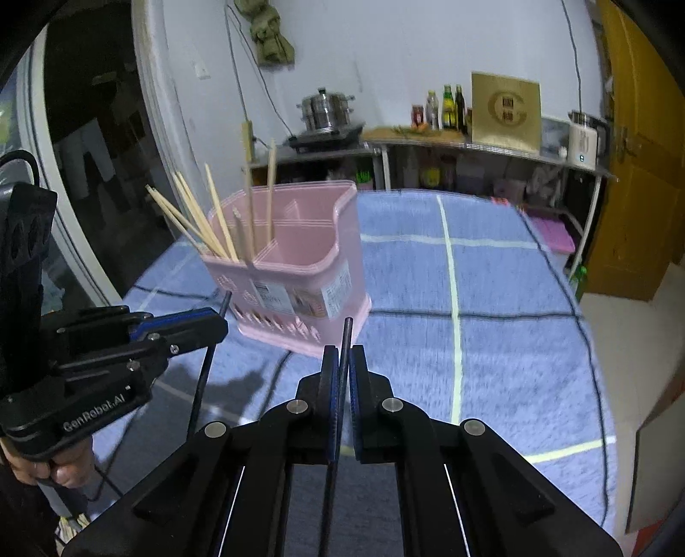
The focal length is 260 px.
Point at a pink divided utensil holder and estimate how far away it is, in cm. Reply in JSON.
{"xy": [293, 298], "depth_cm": 21.6}
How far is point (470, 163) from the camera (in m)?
1.137
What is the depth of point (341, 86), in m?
1.210
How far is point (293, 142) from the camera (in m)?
1.113
